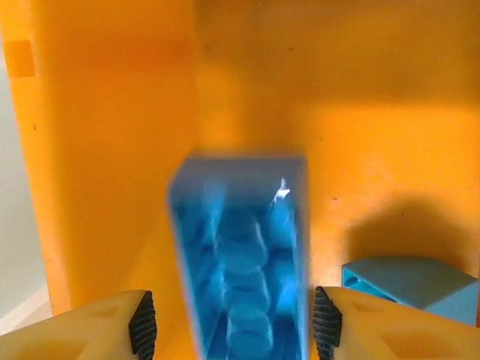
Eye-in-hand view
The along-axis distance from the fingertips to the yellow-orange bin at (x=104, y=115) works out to 0.8 inches.
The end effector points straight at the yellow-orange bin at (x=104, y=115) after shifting 1.2 inches to the left and 1.6 inches up.
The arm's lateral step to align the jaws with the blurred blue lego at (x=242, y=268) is 0.1 inches to the right.
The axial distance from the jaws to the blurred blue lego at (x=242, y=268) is 0.7 inches.
